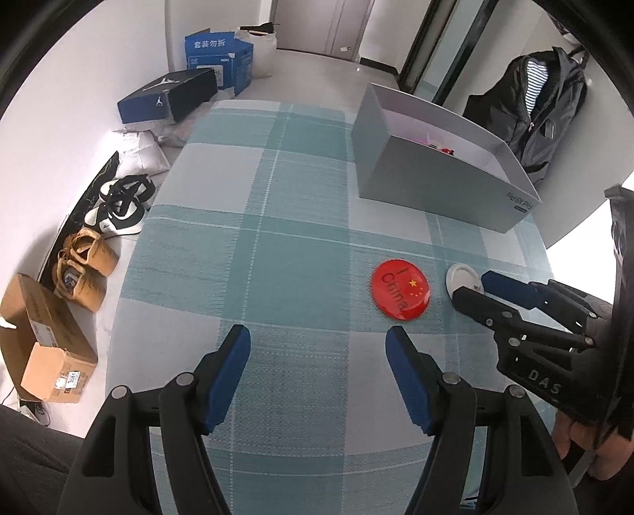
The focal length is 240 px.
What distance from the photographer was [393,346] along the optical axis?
0.104 metres

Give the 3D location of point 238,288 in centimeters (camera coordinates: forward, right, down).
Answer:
(13.8, -4.6, 1.1)

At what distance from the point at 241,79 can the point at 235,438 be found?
141.1 cm

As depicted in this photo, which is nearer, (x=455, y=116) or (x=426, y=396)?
(x=426, y=396)

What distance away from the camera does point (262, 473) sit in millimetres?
95

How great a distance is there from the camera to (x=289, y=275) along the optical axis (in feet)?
0.486

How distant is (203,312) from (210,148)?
14.6 cm

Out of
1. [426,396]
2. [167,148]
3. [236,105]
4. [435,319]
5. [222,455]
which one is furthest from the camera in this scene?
[167,148]

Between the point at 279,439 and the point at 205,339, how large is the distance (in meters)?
0.068

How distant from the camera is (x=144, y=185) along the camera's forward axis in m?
0.554

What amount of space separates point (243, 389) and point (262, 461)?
1.70 inches

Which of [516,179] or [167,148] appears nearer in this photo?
[516,179]

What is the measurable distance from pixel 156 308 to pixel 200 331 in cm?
3.2

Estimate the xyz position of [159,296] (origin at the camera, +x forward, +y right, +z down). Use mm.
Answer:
(125, -95, 16)

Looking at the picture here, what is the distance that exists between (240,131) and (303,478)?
10.82 inches

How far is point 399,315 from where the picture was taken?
0.474 ft

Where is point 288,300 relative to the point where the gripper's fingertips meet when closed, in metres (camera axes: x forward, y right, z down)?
(0.011, -0.016, -0.017)

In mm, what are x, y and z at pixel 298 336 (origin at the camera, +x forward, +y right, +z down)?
(134, -10, 37)

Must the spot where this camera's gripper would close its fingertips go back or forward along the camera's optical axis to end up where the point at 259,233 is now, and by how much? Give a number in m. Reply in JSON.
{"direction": "forward", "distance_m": 0.026}

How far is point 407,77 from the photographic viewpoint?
138.7 cm

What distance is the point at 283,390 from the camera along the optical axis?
0.392ft

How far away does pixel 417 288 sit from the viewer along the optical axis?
6.05 inches

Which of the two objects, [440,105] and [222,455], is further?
[440,105]

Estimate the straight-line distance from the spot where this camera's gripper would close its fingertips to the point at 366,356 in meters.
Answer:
0.034

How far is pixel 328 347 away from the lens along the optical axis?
13.4 centimetres

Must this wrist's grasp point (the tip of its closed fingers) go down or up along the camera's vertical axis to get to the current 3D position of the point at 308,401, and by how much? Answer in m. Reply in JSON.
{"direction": "down", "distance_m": 0.037}

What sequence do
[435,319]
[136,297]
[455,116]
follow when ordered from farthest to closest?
1. [455,116]
2. [435,319]
3. [136,297]
